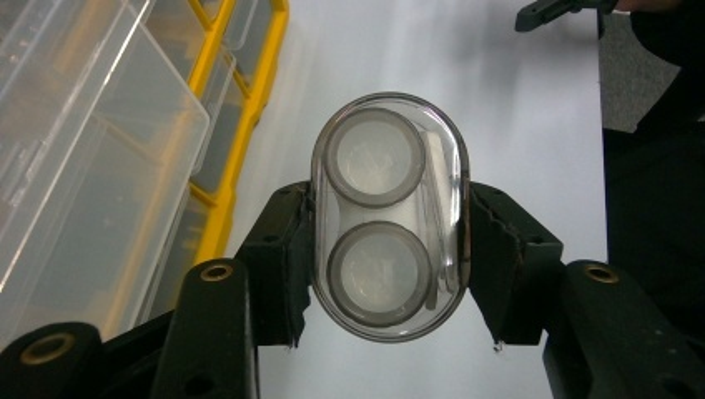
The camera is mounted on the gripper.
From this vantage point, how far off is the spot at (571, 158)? 37 centimeters.
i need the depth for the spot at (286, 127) 40 centimeters.
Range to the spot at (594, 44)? 42 centimeters.
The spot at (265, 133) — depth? 40 centimeters.
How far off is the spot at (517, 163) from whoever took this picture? 37 centimeters.
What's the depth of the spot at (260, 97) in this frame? 39 centimeters.
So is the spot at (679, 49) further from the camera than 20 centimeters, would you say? Yes.
